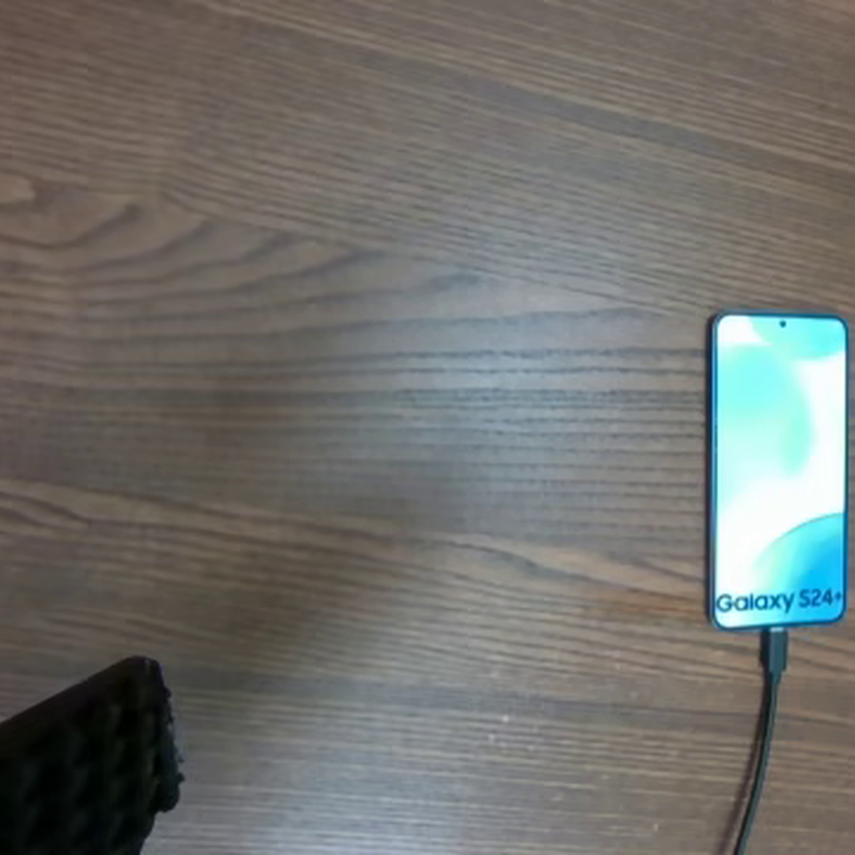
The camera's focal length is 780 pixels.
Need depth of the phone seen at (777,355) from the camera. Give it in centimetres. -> It's about 38.7 centimetres away.
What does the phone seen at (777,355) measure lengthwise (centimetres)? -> Somewhere around 15.7 centimetres.
